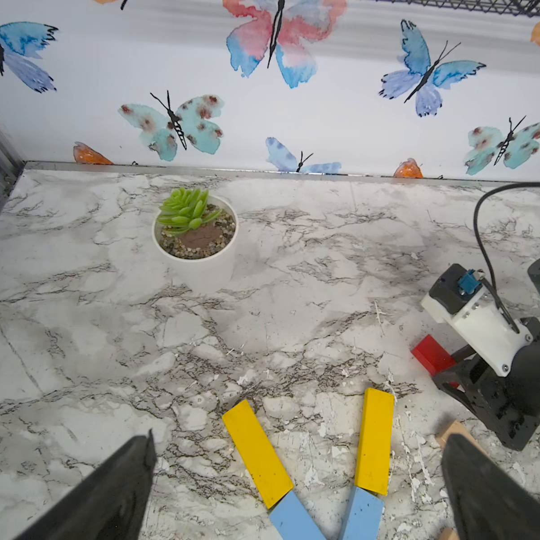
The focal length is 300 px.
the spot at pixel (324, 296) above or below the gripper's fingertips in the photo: above
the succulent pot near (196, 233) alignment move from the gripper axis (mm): left: 103 / down: 23
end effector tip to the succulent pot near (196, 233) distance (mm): 272
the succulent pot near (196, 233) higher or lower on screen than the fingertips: higher
